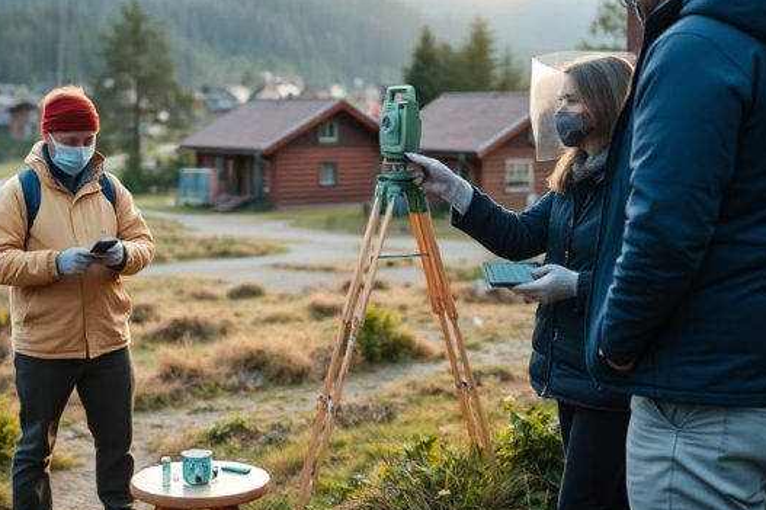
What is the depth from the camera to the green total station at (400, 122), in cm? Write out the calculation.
Edge pixels: (401, 84), (401, 161)
Real size across the view: about 34.2 cm
Apparent size = 161 - 84 = 77 px
Focal length: about 1010 px
Distance = focal length * real size / apparent size = 1010 * 34.2 / 77 = 448.6 cm
